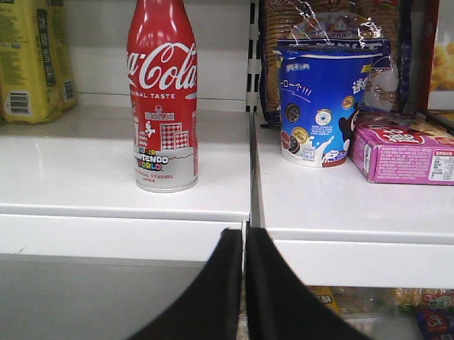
i need the depth for the coke
Report lengths in metres. Reply in plain English.
0.272 metres or so.
From the wrist camera, does the coke show up left or right of the gripper? Reply in plain English.
Left, judging by the image.
Up or down in my own frame, to aim at the coke? Reply in plain English.
The answer is up.
